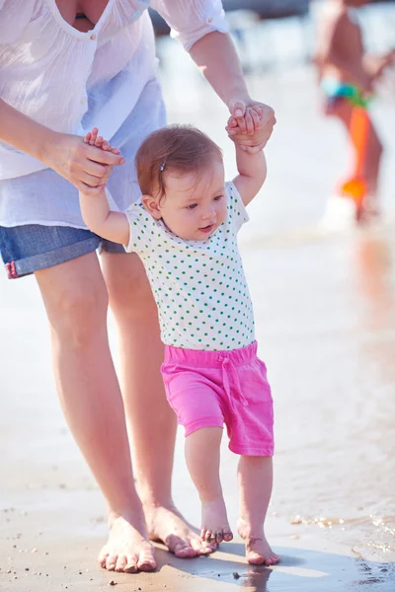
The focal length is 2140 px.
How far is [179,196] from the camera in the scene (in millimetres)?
4844

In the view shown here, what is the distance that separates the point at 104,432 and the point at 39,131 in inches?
34.6

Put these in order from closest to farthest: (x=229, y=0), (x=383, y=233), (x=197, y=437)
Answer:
(x=197, y=437) → (x=383, y=233) → (x=229, y=0)

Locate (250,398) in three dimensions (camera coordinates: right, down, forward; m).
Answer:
(0.12, 0.24, 4.94)

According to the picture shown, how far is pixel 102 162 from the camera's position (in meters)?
4.57

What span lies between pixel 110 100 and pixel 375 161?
11.7 m

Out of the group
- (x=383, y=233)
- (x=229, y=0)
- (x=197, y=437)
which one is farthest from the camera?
(x=229, y=0)

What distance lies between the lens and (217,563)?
5.03 meters

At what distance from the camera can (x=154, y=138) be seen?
4.94m

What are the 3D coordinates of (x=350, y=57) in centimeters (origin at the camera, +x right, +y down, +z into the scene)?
(120, -187, 1680)

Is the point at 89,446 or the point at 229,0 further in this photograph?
the point at 229,0

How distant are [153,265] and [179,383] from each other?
0.29 meters

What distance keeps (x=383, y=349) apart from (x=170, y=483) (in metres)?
3.01

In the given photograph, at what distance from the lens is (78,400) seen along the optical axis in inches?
207

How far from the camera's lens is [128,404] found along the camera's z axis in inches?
225

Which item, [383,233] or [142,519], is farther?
[383,233]

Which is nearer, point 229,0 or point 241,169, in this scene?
point 241,169

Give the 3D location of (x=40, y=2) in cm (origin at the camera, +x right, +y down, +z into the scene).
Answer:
(-35, -66, 483)

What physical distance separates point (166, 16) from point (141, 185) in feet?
2.40

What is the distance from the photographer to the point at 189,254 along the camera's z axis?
4.88 metres

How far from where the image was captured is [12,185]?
5211mm

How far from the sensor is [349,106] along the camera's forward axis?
1714cm

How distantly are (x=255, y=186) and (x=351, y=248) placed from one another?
8855mm
